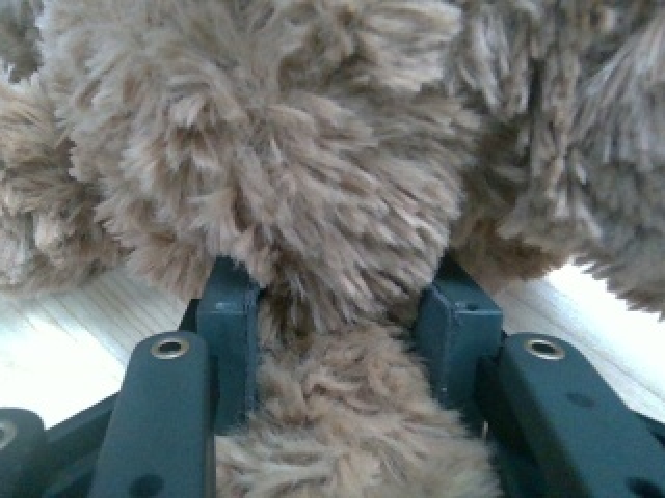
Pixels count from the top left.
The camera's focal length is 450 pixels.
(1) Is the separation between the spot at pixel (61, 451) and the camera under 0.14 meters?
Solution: yes
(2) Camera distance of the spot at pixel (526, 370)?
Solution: Roughly 0.068 meters from the viewpoint.
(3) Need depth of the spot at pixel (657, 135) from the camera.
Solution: About 0.071 meters from the camera.
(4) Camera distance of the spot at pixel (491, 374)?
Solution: The depth is 0.076 meters.
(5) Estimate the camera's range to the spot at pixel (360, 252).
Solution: It's 0.080 meters away.
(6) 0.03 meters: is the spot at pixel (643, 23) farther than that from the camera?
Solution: yes
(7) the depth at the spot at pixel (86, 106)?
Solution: Estimated at 0.081 meters.
